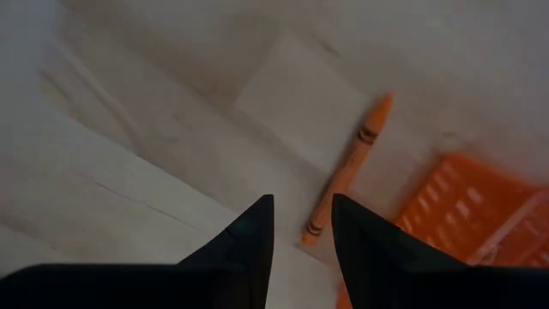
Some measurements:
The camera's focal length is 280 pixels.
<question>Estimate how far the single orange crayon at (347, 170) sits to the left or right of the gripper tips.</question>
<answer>Probably 2.6 cm right.</answer>
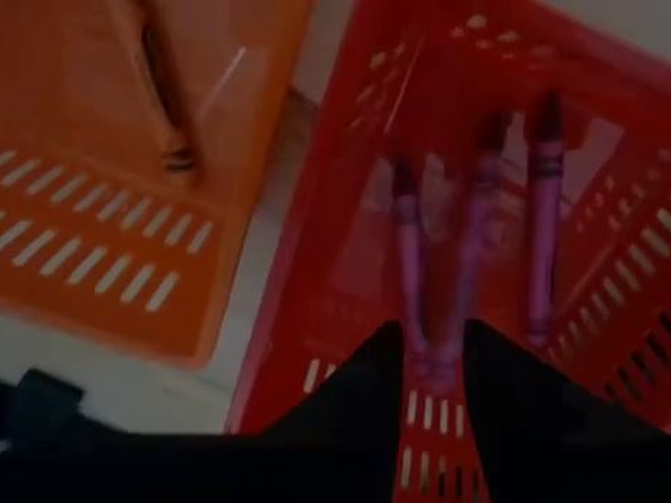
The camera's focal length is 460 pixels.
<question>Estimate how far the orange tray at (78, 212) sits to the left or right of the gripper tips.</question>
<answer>Probably 10.8 cm left.</answer>
